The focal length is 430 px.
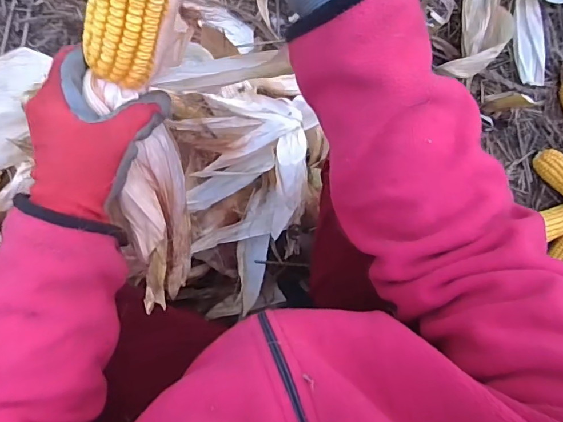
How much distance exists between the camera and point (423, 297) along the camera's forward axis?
31.7 centimetres

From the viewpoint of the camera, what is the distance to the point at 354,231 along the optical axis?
35.5 cm

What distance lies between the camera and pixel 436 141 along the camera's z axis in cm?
29.1

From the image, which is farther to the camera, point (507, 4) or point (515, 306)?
point (507, 4)

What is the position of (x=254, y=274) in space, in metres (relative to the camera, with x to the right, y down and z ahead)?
(-0.038, 0.093, 0.634)

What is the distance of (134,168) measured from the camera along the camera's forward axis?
35.2cm

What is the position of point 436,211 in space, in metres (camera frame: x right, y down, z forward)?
(0.113, 0.000, 0.306)

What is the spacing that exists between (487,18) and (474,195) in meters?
0.562

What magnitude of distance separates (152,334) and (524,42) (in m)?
0.761

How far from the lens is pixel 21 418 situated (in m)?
0.319

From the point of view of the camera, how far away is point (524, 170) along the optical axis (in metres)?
0.780

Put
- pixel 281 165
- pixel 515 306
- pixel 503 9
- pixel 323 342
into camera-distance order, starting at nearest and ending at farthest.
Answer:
pixel 515 306
pixel 323 342
pixel 281 165
pixel 503 9

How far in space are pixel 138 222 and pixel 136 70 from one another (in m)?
0.135

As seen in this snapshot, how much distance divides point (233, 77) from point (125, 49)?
0.298 ft

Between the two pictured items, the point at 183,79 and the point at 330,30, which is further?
the point at 183,79

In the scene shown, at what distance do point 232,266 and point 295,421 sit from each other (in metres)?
0.392

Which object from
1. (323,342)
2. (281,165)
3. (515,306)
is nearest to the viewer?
(515,306)

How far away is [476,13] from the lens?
2.340ft

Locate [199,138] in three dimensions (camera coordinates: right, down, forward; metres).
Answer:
(-0.115, -0.104, 0.630)

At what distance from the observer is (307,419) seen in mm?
260

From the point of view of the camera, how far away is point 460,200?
298 mm

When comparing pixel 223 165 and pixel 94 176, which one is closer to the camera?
pixel 94 176

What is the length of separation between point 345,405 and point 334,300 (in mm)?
252
